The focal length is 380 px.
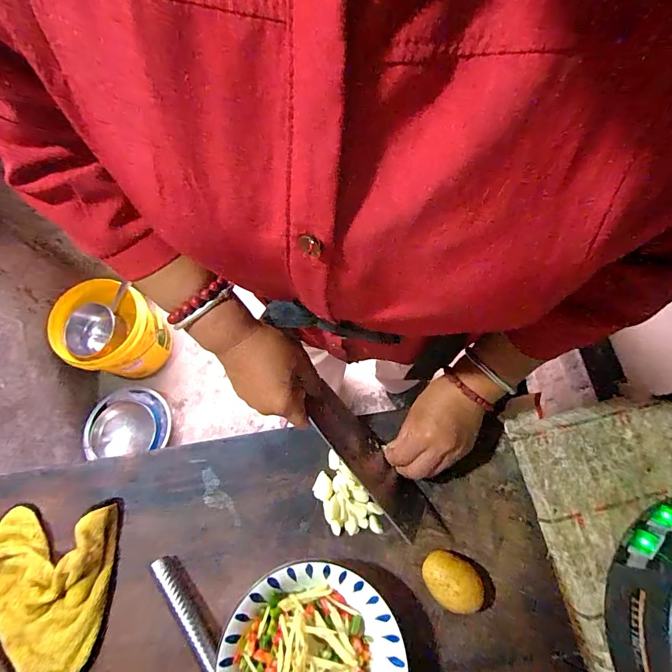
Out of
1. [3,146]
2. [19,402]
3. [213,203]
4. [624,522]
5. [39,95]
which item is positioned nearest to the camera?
[213,203]

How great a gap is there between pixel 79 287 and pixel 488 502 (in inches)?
50.06

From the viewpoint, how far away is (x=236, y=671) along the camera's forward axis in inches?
14.70

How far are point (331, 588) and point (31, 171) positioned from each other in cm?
46.0

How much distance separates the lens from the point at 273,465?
0.478m

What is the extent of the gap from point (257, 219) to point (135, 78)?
69 millimetres

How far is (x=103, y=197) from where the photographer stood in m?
0.287

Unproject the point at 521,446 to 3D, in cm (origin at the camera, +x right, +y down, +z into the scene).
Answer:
(21.1, 12.5, 43.3)

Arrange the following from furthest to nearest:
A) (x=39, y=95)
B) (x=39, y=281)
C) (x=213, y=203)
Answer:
(x=39, y=281), (x=39, y=95), (x=213, y=203)

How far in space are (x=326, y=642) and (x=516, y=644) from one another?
0.203 meters

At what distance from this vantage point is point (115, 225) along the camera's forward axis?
0.297m

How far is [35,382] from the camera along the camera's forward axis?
1060mm

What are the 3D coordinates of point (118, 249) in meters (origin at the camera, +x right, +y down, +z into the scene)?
(-0.173, -0.070, 0.309)

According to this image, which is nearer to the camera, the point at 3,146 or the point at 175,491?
the point at 3,146

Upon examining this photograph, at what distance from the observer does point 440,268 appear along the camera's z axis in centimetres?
17.9

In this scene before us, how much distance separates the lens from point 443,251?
170 millimetres

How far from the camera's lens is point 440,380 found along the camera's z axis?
16.94 inches

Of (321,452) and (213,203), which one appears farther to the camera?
(321,452)

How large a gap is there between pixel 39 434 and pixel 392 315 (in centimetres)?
117.9

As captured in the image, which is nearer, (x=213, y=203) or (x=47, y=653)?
(x=213, y=203)

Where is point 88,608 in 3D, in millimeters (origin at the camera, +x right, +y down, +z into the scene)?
(-263, 290, 419)

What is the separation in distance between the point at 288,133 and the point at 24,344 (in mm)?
1212

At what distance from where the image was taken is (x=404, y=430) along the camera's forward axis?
0.431 metres
